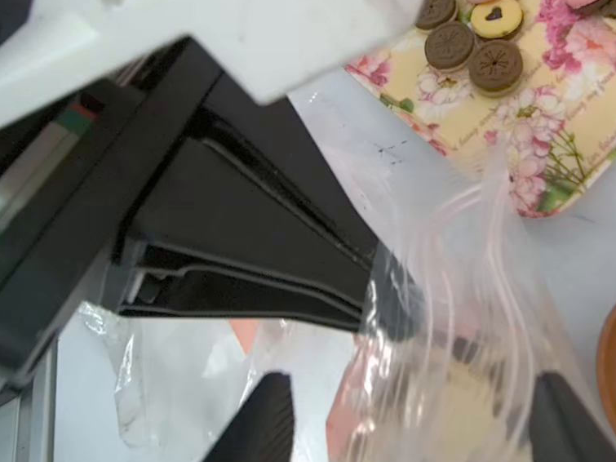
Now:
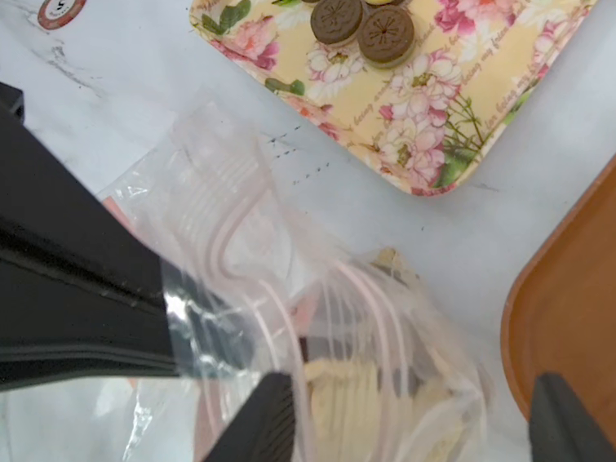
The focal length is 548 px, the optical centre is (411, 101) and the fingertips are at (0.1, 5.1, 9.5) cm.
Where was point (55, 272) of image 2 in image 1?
[311, 222]
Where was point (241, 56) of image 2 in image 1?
[356, 71]
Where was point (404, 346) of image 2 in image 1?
[531, 354]
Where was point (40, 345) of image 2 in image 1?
[294, 277]
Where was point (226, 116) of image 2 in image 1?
[344, 123]
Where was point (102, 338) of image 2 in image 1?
[330, 281]
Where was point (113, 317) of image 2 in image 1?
[339, 267]
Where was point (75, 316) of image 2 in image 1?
[318, 260]
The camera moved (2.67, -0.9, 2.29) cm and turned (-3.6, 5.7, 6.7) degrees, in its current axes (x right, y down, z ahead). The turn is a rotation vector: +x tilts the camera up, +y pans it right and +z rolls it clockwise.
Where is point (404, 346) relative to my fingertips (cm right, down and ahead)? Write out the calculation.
Match in image 1: (531, 354)
Lens distortion: small
With the camera's turn undone = (531, 354) rotated by (3.6, -5.7, -6.7) degrees = (498, 297)
Disparity in x = 498 - 404 = 94 px
Pixels from centre = 498 - 411 = 87 px
Depth = (focal length * move right - pixels from centre * move ahead) / disparity = (548 * 2.67 - 87 * 2.29) / 94 = (1463.16 - 199.23) / 94 = 1263.93 / 94 = 13.4 cm
Right of the camera ≈ -0.2 cm
Down from the camera ≈ 5.6 cm
From the fingertips = (right, down, depth) - fingertips = (-0.2, 5.6, 13.4) - (0.1, 5.1, 9.5) = (-0.3, 0.5, 3.9) cm
Is that point where the fingertips would close? no
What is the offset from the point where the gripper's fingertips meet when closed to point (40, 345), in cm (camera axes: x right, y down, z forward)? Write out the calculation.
Match in image 1: (294, 277)
Lens distortion: small
With the camera's turn undone = (294, 277) rotated by (3.6, -5.7, -6.7) degrees = (258, 259)
Disparity in x = 258 - 40 = 218 px
Pixels from centre = 258 - 411 = -153 px
Depth = (focal length * move right - pixels from centre * move ahead) / disparity = (548 * 2.67 - (-153) * 2.29) / 218 = (1463.16 - (-350.37)) / 218 = 1813.53 / 218 = 8.3 cm
Right of the camera ≈ -5.6 cm
Down from the camera ≈ 3.5 cm
From the fingertips = (right, down, depth) - fingertips = (-5.6, 3.5, 8.3) - (0.1, 5.1, 9.5) = (-5.7, -1.6, -1.2) cm
Is that point where the fingertips would close? no
